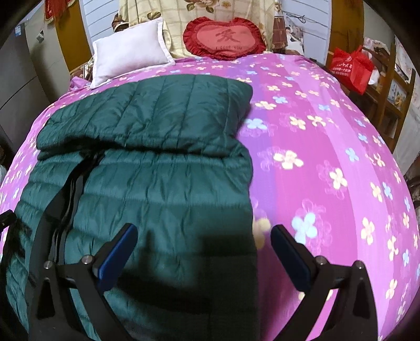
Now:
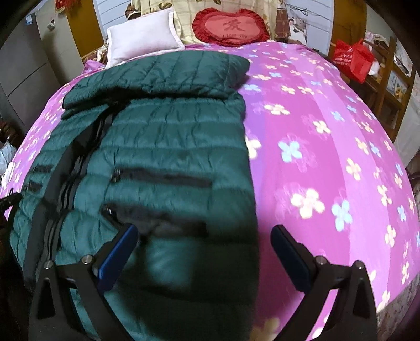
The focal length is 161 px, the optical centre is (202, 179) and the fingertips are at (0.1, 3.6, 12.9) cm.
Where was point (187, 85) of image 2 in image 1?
[173, 138]
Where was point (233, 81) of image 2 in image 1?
[235, 122]
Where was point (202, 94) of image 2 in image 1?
[194, 151]
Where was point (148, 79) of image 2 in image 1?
[123, 125]
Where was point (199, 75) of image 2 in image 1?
[189, 122]
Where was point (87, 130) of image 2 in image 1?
[59, 196]
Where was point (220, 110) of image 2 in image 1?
[219, 177]
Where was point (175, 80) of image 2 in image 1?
[156, 130]
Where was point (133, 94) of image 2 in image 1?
[107, 143]
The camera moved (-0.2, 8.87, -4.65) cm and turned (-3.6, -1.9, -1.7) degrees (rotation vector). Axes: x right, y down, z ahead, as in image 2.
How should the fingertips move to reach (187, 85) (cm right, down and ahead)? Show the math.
In image 1: (173, 138)
Lens distortion: too large to triangulate
Depth ≈ 21.7 cm
Right of the camera ≈ -2.3 cm
Down from the camera ≈ -14.6 cm
Offset = (right, down, depth) - fingertips = (-2.3, -14.6, 21.7) - (0.1, 3.6, 12.9) = (-2.4, -18.2, 8.8) cm
Is that point where the fingertips would close? no
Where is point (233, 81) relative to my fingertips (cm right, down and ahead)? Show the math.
In image 1: (235, 122)
Lens distortion: too large to triangulate
Depth ≈ 24.8 cm
Right of the camera ≈ 5.6 cm
Down from the camera ≈ -17.7 cm
Offset = (right, down, depth) - fingertips = (5.6, -17.7, 24.8) - (0.1, 3.6, 12.9) = (5.5, -21.3, 11.9) cm
Is that point where the fingertips would close? no
